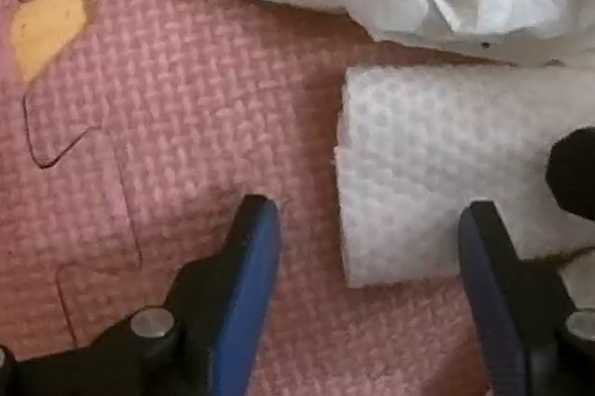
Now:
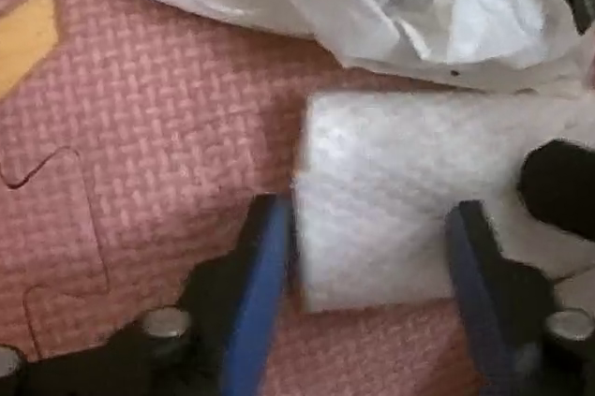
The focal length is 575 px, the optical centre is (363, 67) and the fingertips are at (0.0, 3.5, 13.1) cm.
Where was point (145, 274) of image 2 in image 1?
[177, 250]
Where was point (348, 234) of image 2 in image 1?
[387, 211]
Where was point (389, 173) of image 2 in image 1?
[426, 149]
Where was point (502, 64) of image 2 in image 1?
[531, 34]
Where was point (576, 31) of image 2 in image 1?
out of view
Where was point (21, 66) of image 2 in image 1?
[50, 47]
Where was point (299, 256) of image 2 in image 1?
[341, 233]
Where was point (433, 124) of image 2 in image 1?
[467, 99]
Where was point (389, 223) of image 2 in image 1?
[428, 199]
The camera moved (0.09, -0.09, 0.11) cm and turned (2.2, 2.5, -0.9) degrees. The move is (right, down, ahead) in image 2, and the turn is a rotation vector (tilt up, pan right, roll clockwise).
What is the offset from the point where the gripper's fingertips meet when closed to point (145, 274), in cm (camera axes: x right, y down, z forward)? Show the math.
Same point in image 1: (177, 250)
Lens distortion: too large to triangulate
Depth ≈ 11.6 cm
Right of the camera ≈ -4.9 cm
Down from the camera ≈ 4.6 cm
Offset = (right, down, depth) − fingertips = (-4.9, 4.6, 11.6) − (0.0, 3.5, 13.1) = (-4.9, 1.1, -1.5) cm
If I closed now, would that point be between the fingertips? maybe
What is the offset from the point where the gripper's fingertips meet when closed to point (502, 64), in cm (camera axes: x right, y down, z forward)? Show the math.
Same point in image 1: (531, 34)
Lens distortion: small
Without the rotation = (531, 34) rotated by (-2.2, -2.5, 0.9) degrees = (504, 59)
Disparity in y = 59 − 64 = -5 px, too small to triangulate
Depth ≈ 11.4 cm
Right of the camera = (x − centre x) × depth ÷ focal length = (502 − 363) × 11.4 ÷ 575 = 2.8 cm
Down from the camera = (y − centre y) × depth ÷ focal length = (64 − 67) × 11.4 ÷ 575 = -0.1 cm
Offset = (right, down, depth) − fingertips = (2.8, -0.1, 11.4) − (0.0, 3.5, 13.1) = (2.8, -3.6, -1.7) cm
If I closed now, would that point be between the fingertips? no
